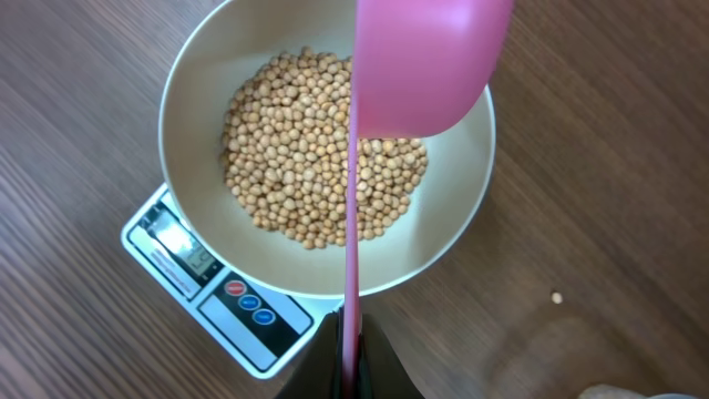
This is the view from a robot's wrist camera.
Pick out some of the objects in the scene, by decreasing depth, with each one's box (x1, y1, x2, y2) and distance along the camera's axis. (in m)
white digital kitchen scale: [121, 184, 341, 379]; 0.252 m
white bowl: [160, 0, 495, 298]; 0.201 m

